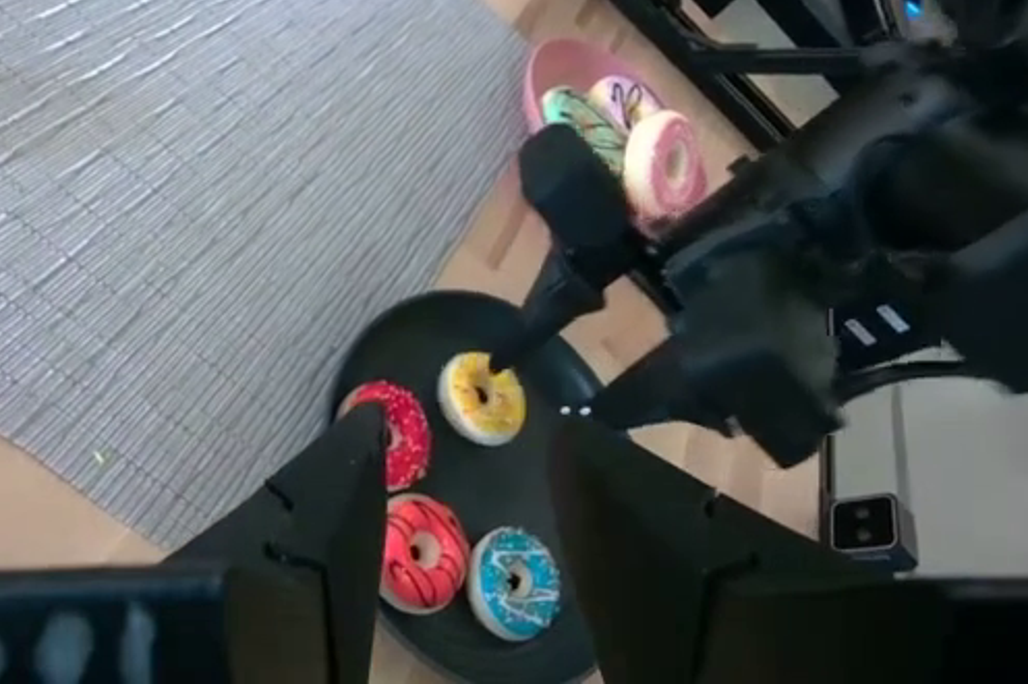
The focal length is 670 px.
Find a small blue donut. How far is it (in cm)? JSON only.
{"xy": [515, 571], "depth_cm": 32.0}
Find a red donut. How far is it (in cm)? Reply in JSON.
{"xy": [425, 550], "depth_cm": 30.1}
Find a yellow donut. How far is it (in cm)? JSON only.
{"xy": [481, 396], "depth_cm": 35.8}
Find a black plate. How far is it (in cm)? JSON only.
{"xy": [490, 479], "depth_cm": 34.7}
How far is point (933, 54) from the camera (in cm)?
23.4
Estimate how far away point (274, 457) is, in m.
0.30
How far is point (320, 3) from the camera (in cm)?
42.9
